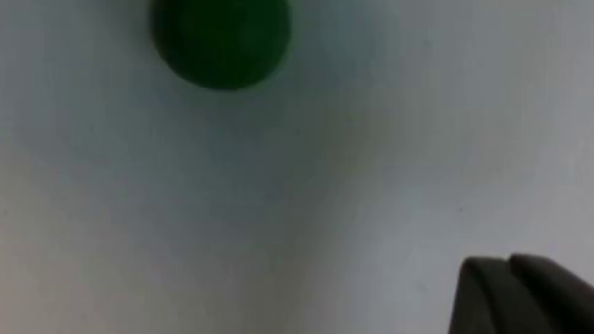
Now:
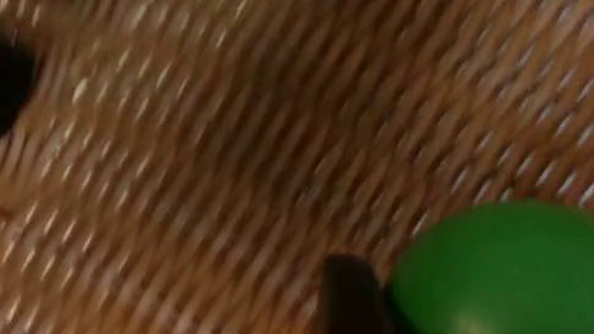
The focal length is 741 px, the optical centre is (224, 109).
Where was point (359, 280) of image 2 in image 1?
on the gripper
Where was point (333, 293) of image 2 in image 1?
on the gripper
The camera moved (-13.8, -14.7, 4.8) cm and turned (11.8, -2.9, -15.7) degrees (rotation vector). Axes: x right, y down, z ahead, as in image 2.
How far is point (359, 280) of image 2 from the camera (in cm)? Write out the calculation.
In image 1: it moves with the camera, so can't triangulate
Depth ~ 10.7 cm
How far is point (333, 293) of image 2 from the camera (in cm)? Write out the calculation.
In image 1: it moves with the camera, so can't triangulate
Depth ~ 10.4 cm
